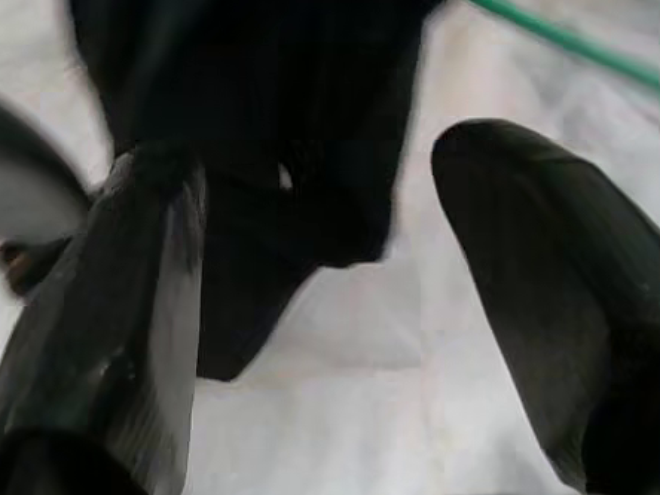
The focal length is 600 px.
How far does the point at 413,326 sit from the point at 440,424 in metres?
0.13

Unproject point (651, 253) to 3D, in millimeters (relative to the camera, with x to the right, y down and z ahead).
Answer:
(34, 0, 66)

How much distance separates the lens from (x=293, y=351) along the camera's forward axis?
80.6cm

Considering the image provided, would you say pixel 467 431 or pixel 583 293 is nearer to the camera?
pixel 583 293

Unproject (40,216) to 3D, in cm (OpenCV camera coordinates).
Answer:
(-18.3, -1.9, 36.4)

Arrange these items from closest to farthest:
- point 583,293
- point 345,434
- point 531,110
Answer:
point 583,293 → point 345,434 → point 531,110

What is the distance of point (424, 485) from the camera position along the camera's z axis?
2.480 ft

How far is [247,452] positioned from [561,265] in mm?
741

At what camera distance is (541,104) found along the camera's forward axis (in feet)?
3.11

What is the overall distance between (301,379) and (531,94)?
56.6cm

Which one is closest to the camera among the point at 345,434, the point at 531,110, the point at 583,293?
the point at 583,293

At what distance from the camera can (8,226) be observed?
350 mm

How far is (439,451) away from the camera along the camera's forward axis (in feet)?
2.53

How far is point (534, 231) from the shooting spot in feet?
0.24

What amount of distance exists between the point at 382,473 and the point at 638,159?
59.2 centimetres

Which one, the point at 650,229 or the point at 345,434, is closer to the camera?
the point at 650,229

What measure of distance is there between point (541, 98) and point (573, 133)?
2.83 inches

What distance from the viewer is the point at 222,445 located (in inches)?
29.65

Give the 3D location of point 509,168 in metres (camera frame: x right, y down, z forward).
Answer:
(0.023, -0.010, 0.080)

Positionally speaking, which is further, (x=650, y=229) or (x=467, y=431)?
(x=467, y=431)

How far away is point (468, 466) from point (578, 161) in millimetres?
757

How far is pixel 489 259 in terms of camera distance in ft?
0.29

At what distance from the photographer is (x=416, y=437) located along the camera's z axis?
2.548 ft
